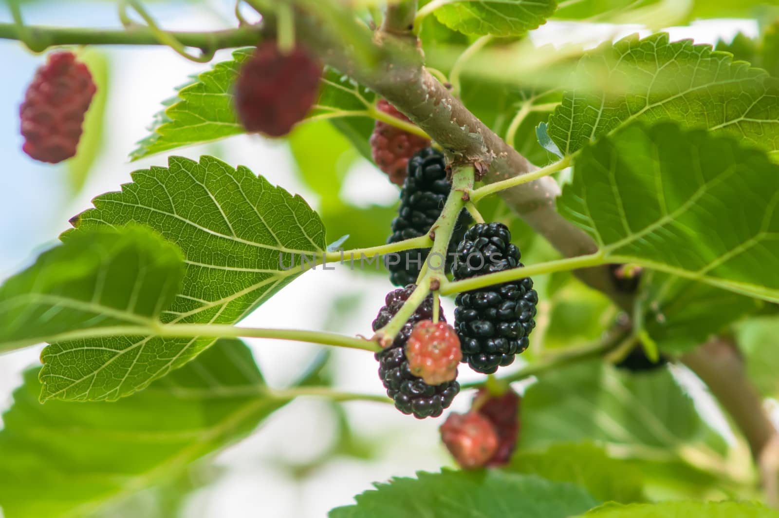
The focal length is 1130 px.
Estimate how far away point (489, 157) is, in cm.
17.3
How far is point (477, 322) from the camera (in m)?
0.170
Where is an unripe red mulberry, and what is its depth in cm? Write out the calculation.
Position in the image: (56, 108)
Edges: (42, 161), (70, 52)
Size in the image = sqrt((70 - 42)^2 + (161 - 52)^2) = 113 px
Actual size ≈ 1.7 cm
Distance = focal length * actual size / size in the image = 1130 * 1.7 / 113 = 17.0 cm
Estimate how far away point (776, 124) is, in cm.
17.1
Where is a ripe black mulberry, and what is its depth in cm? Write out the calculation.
Position in the image: (494, 304)
Edges: (486, 223), (495, 370)
Size in the image = sqrt((495 - 486)^2 + (370 - 223)^2) = 147 px
Actual size ≈ 2.2 cm
Distance = focal length * actual size / size in the image = 1130 * 2.2 / 147 = 16.9 cm
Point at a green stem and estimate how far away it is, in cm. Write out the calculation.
Position in the image: (262, 333)
Edges: (154, 327), (377, 346)
Size in the image = sqrt((377 - 154)^2 + (346 - 327)^2) = 224 px
Actual size ≈ 3.2 cm
Distance = focal length * actual size / size in the image = 1130 * 3.2 / 224 = 16.1 cm
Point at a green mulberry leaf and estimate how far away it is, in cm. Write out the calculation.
Position in the image: (216, 262)
Edges: (43, 398), (279, 187)
Size in the image = sqrt((279 - 43)^2 + (398 - 187)^2) = 317 px
Actual size ≈ 4.9 cm
Distance = focal length * actual size / size in the image = 1130 * 4.9 / 317 = 17.5 cm
